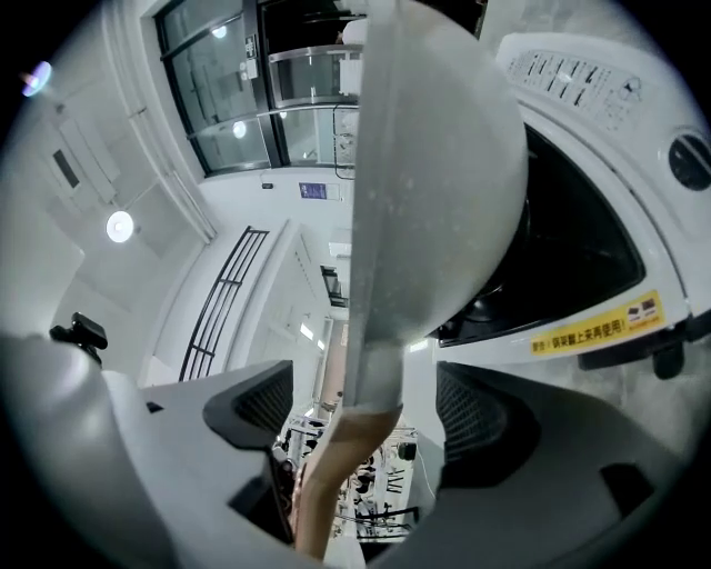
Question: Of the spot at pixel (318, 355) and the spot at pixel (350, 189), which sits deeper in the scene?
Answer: the spot at pixel (318, 355)

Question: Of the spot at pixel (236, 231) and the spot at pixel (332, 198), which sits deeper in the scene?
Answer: the spot at pixel (236, 231)

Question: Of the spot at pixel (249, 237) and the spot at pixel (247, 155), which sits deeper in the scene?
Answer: the spot at pixel (249, 237)

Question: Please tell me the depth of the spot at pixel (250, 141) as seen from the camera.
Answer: 201 cm

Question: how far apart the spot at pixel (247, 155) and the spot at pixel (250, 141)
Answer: 29 cm

